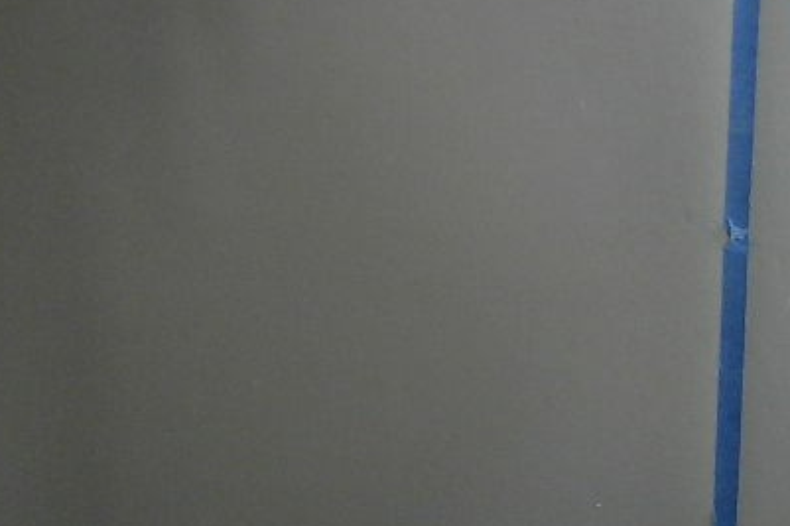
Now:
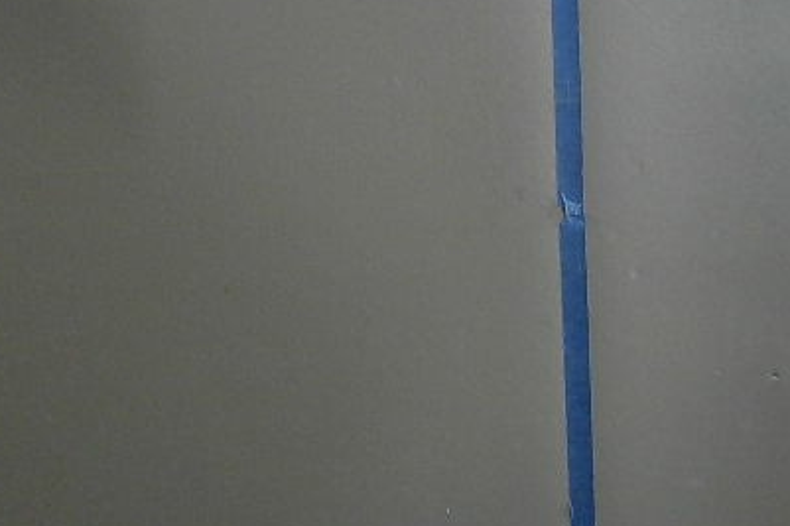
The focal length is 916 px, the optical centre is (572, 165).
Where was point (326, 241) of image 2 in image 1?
[507, 246]
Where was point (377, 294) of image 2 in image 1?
[549, 298]
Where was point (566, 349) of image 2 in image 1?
[722, 366]
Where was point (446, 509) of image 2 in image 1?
[598, 503]
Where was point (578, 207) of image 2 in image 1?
[743, 233]
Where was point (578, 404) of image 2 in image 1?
[729, 419]
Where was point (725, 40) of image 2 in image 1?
out of view
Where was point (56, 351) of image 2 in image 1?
[267, 324]
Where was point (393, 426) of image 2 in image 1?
[555, 421]
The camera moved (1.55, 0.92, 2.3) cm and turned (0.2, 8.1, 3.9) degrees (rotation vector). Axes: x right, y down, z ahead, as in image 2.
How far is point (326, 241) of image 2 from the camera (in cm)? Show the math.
In image 1: (507, 246)
Lens distortion: small
Without the rotation = (507, 246) rotated by (-0.2, -8.1, -3.9) degrees = (381, 260)
Disparity in x = 381 − 326 = 55 px
Pixels from centre = 381 − 572 = -191 px
Depth = (focal length × move right − pixels from centre × move ahead) / disparity = (916 × 1.55 − (-191) × 2.3) / 55 = (1419.8 − (-439.3)) / 55 = 1859.1 / 55 = 33.8 cm
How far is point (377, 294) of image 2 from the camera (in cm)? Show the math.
In image 1: (549, 298)
Lens distortion: small
Without the rotation = (549, 298) rotated by (-0.2, -8.1, -3.9) degrees = (428, 309)
Disparity in x = 428 − 377 = 51 px
Pixels from centre = 428 − 572 = -144 px
Depth = (focal length × move right − pixels from centre × move ahead) / disparity = (916 × 1.55 − (-144) × 2.3) / 51 = (1419.8 − (-331.2)) / 51 = 1751 / 51 = 34.3 cm
